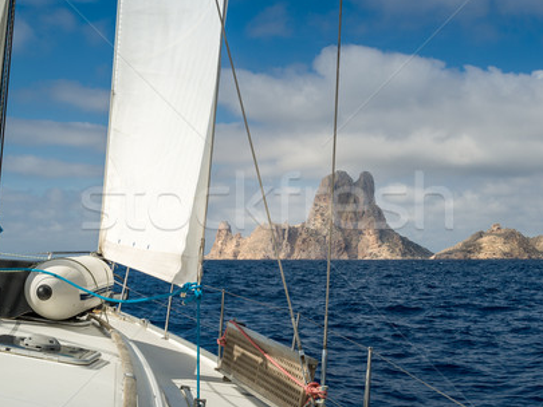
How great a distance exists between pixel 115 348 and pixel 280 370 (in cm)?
133

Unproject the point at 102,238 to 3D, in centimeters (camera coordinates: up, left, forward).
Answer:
(-42, 200, 600)

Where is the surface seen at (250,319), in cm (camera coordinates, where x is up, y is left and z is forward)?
(-299, 56, 1314)

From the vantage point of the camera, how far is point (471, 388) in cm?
808

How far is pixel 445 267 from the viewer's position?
7188 cm

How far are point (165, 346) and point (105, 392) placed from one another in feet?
11.6

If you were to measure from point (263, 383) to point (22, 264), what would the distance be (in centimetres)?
312

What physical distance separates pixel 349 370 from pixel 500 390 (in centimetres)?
235

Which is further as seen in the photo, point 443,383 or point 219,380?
point 443,383

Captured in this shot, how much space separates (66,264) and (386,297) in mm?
18990

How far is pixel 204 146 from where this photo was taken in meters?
4.22

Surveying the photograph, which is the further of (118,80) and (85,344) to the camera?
(118,80)

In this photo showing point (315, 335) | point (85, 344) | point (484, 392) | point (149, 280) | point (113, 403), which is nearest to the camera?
point (113, 403)

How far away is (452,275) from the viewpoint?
4580 centimetres

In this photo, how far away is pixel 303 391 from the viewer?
3.86 meters

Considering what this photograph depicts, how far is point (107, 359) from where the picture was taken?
3.58 m

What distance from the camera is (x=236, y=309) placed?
14.9 m

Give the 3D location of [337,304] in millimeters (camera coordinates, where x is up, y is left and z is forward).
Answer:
(-3793, -2455, 19111)

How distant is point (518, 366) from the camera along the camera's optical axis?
962 centimetres

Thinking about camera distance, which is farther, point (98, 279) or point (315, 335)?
point (315, 335)

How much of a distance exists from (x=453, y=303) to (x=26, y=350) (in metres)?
19.5

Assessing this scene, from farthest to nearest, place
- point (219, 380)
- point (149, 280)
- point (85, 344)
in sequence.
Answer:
1. point (149, 280)
2. point (219, 380)
3. point (85, 344)

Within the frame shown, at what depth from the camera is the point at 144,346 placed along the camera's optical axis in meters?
6.03
